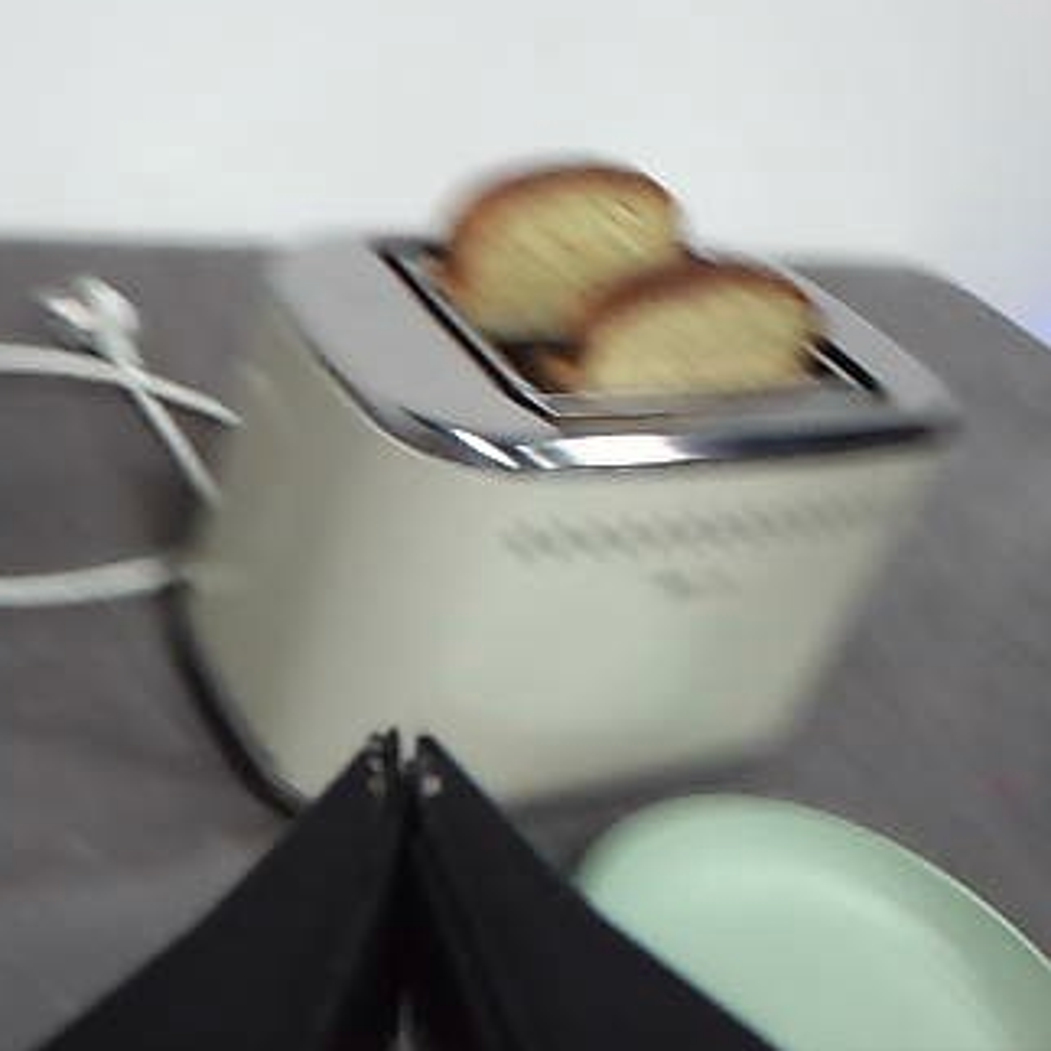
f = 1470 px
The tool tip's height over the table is 0.298 metres.
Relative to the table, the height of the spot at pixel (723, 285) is 0.224 metres.
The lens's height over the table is 0.389 metres.
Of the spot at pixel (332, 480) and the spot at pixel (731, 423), the spot at pixel (731, 423) is higher.
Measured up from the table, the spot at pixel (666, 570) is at 0.135 metres.
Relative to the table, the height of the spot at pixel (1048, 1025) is 0.016 metres.
